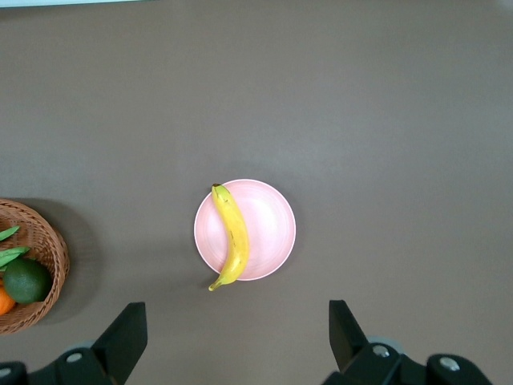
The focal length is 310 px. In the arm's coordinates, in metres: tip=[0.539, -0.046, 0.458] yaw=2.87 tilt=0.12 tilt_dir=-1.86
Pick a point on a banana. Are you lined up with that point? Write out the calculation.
Banana: pixel (236, 228)
Where the gripper would land: (250, 224)
Offset right in the image ≈ -0.027 m
Offset up in the image ≈ -0.007 m
Image right, in the arm's axes = (cos(yaw), sin(yaw)) = (cos(2.87), sin(2.87)) = (-0.963, 0.268)
Image up, in the arm's axes = (-sin(yaw), cos(yaw)) = (-0.268, -0.963)
Move = offset right × image right + offset up × image up = -0.027 × (-0.963, 0.268) + (-0.007) × (-0.268, -0.963) = (0.028, 0.000) m
Target = tip + move = (0.539, -0.046) + (0.028, 0.000) = (0.567, -0.046) m
Distance to move = √(0.028² + 0.000²) = 0.028 m
Lined up (within 0.02 m)? 0.028 ≥ 0.02, so no
